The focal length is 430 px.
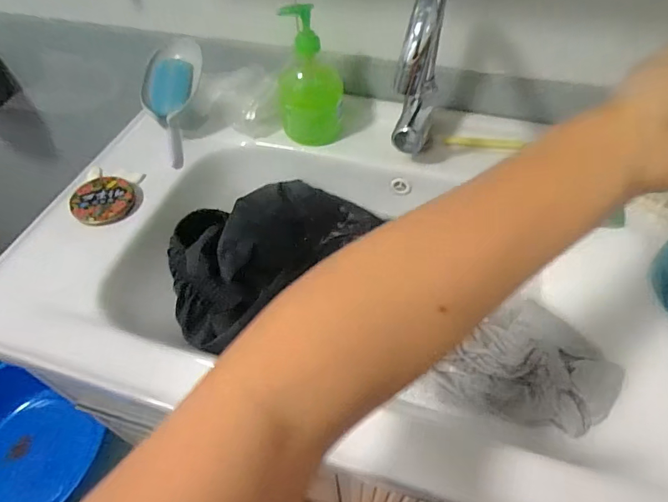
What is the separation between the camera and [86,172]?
55.9 cm

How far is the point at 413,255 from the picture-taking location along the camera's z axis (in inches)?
8.19

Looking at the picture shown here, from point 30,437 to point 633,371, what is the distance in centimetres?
111.0

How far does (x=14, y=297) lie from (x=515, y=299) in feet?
1.908

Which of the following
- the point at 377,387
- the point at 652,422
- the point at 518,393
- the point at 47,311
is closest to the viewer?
the point at 377,387

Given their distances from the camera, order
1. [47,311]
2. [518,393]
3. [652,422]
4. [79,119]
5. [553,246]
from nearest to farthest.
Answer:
[553,246] → [652,422] → [518,393] → [47,311] → [79,119]

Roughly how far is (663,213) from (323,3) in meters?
0.496

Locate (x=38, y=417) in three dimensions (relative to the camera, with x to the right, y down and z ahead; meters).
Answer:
(-0.645, 0.363, 0.949)

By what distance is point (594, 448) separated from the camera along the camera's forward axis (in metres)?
0.397

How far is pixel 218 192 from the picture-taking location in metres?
0.572

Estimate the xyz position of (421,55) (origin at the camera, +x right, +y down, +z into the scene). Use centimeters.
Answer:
(6.7, -14.9, 33.1)

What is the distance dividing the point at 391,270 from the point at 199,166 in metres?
0.421

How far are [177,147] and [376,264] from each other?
1.551 ft

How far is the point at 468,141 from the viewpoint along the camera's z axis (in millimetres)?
575

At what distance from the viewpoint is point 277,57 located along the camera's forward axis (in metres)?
0.628

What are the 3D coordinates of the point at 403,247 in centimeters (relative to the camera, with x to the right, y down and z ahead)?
(3.3, -0.2, 20.8)

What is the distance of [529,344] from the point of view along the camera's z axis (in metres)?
0.494

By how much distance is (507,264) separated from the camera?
21.8 cm

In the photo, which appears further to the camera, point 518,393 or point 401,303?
point 518,393

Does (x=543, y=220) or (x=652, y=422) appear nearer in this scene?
(x=543, y=220)

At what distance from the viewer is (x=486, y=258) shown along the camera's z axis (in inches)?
8.46

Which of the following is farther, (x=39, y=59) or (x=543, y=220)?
(x=39, y=59)

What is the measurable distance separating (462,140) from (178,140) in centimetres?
38.3
